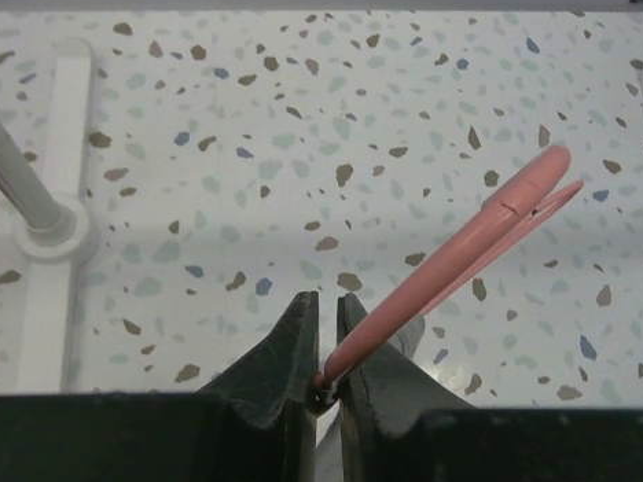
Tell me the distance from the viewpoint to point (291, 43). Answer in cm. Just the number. 54.5
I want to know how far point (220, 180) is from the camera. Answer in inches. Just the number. 18.8
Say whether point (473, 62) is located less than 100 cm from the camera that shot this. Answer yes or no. yes
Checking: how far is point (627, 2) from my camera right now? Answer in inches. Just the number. 25.4
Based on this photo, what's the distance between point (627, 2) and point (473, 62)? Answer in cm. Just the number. 25.1
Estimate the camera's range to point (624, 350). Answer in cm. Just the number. 45.6
